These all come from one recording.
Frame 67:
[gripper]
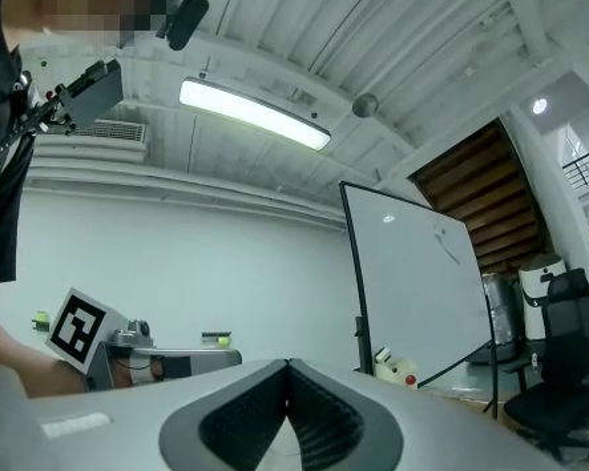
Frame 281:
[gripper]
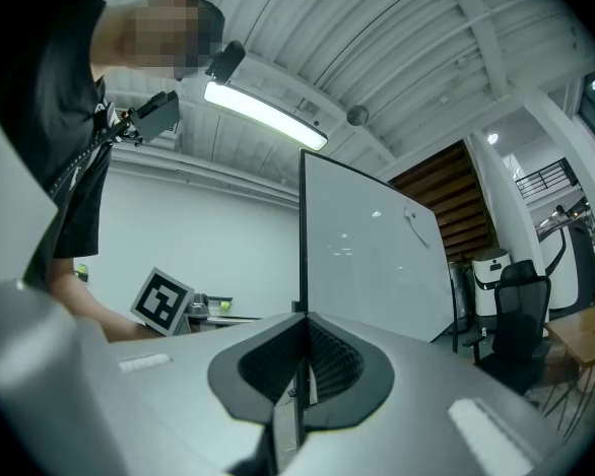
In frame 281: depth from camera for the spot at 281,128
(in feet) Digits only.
4

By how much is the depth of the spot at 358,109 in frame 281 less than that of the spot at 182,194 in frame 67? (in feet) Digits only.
4

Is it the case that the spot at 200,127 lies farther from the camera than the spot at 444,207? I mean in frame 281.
no

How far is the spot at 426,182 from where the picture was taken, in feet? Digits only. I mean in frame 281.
6

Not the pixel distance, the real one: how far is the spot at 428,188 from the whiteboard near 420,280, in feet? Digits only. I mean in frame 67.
7

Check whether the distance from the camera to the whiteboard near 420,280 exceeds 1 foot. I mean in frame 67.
yes

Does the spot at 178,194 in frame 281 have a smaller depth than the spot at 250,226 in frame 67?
yes

